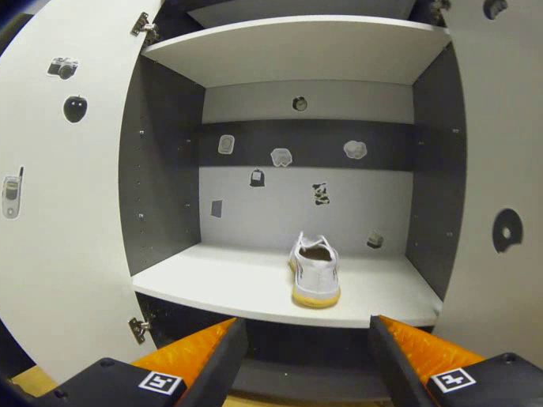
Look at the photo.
Compute the depth of the spot at <488, 222> in camera coordinates. Give it in millimeters. Number only.
Answer:
165
Check which of the spot at <486, 226> and the shoe cabinet located at <304, 155> is farther from the camera.
Answer:
shoe cabinet located at <304, 155>
Could you work out the distance between the shoe cabinet located at <304, 155> and the spot at <304, 386> (millimeters)? Number only.
Answer:
519
